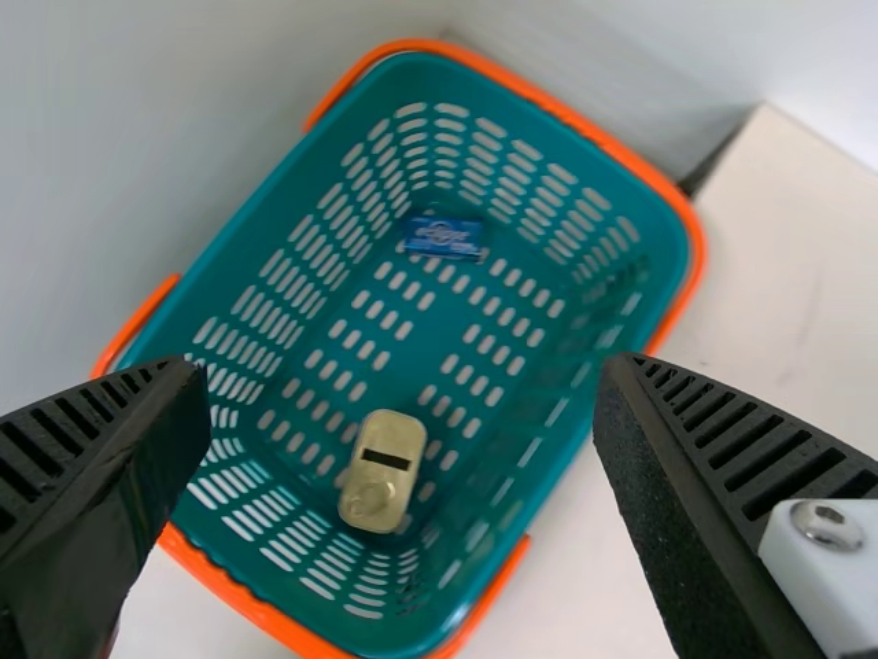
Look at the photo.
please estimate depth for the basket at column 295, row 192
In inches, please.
approximately 14.5 inches
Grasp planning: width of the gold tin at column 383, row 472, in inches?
approximately 2.3 inches
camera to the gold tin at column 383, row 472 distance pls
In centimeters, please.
approximately 45.6 centimeters
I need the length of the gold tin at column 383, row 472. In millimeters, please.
approximately 100 millimeters
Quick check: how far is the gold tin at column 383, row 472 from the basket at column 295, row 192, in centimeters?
approximately 24.0 centimeters
